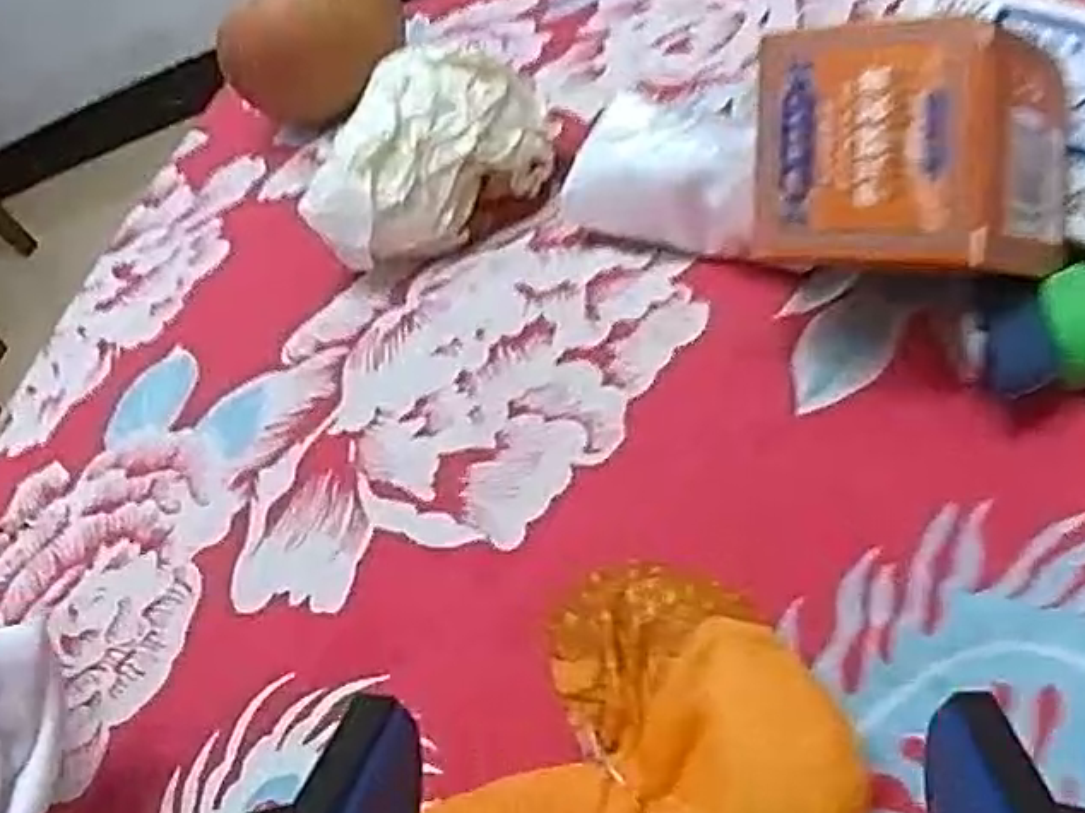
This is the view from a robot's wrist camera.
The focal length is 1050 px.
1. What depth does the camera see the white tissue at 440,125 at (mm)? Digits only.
255
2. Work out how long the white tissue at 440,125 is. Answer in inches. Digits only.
2.7
